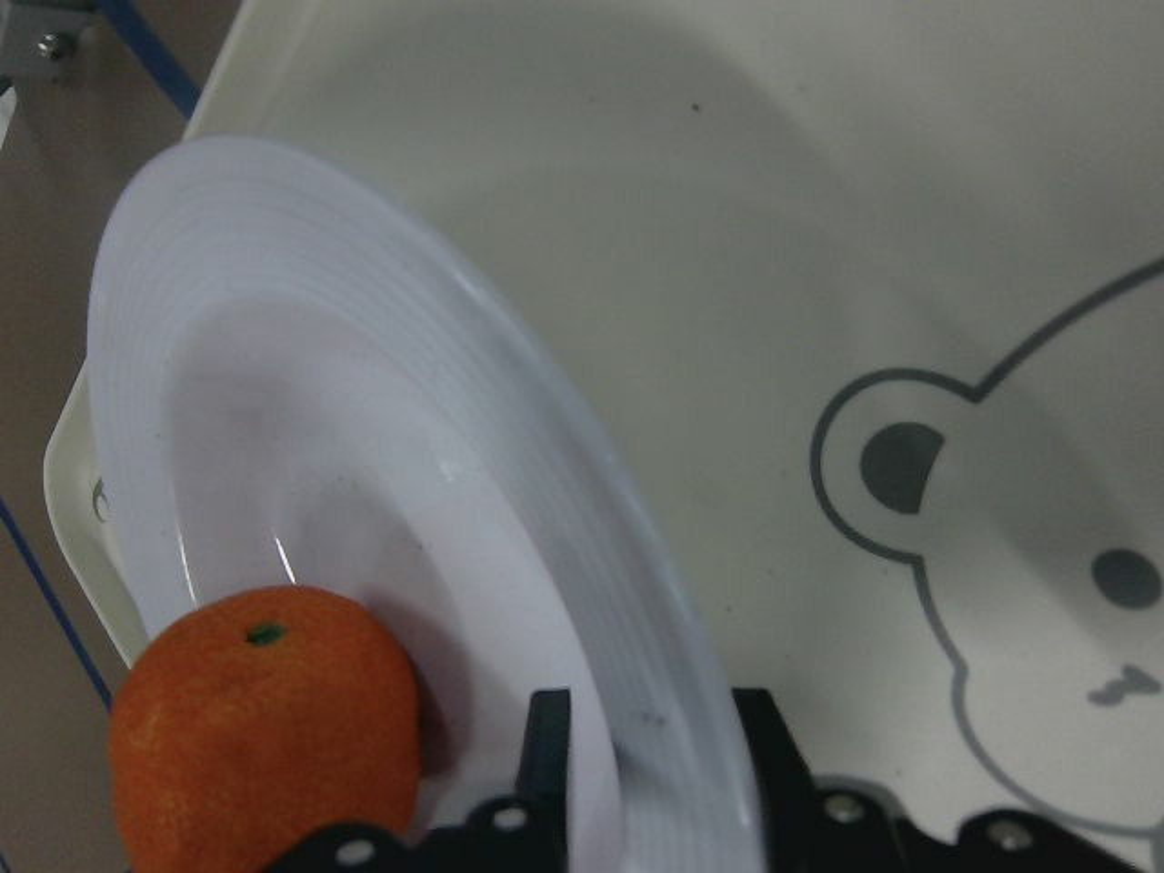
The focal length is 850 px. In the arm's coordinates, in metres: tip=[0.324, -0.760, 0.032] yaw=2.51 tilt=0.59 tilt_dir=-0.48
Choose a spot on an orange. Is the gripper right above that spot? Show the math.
Orange: pixel (264, 726)
Where the gripper would land: (721, 672)
Error right in the image: about -0.081 m
Error up in the image: about -0.008 m
Image right, in the arm's axes = (cos(yaw), sin(yaw)) = (cos(2.51), sin(2.51)) = (-0.807, 0.590)
Image up, in the arm's axes = (-sin(yaw), cos(yaw)) = (-0.590, -0.807)
Move = error right * image right + error up * image up = -0.081 * (-0.807, 0.590) + (-0.008) * (-0.590, -0.807) = (0.070, -0.041) m
New position = tip + move = (0.324, -0.760) + (0.070, -0.041) = (0.394, -0.801) m
Length of the move = sqrt(0.070^2 + (-0.041)^2) = 0.081 m
Lined up (within 0.02 m)? 0.081 >= 0.02, so no
